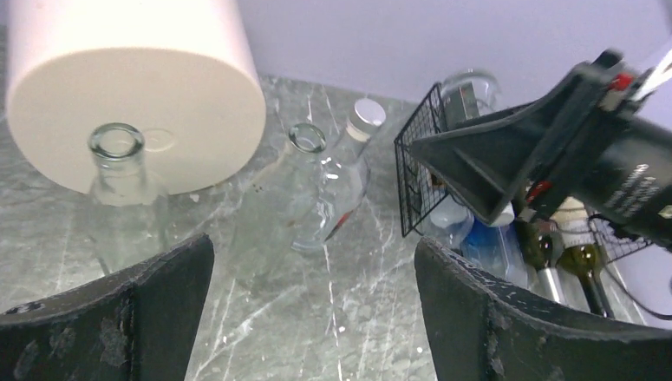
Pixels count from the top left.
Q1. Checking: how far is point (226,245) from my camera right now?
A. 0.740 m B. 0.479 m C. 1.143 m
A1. B

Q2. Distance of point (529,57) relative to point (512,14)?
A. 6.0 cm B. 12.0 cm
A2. B

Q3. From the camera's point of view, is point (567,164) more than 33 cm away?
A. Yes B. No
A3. B

